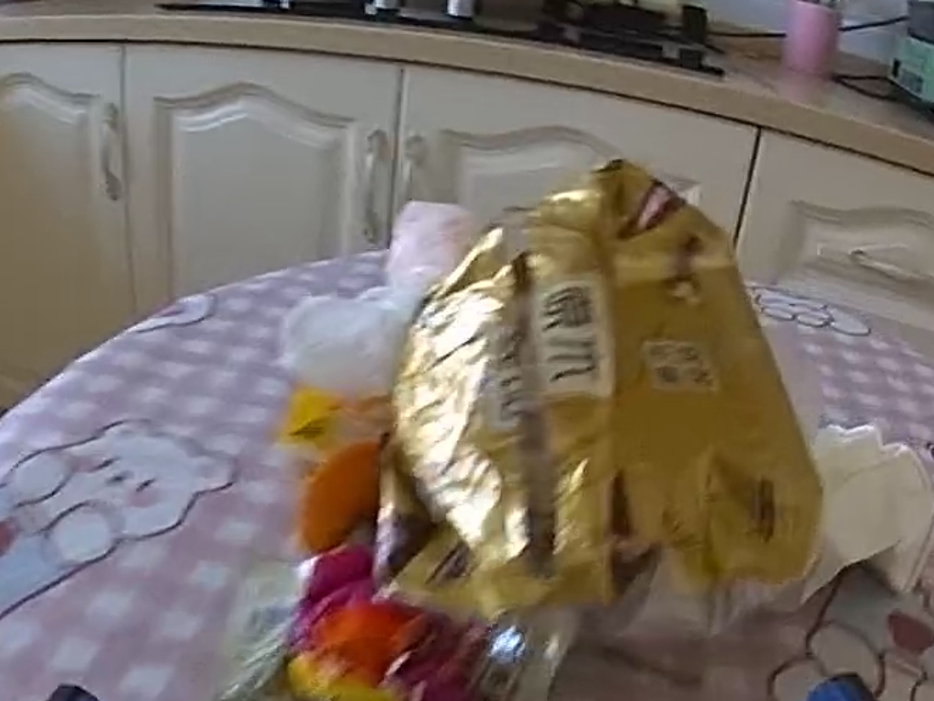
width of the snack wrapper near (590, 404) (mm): 113
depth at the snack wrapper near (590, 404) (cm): 20.3
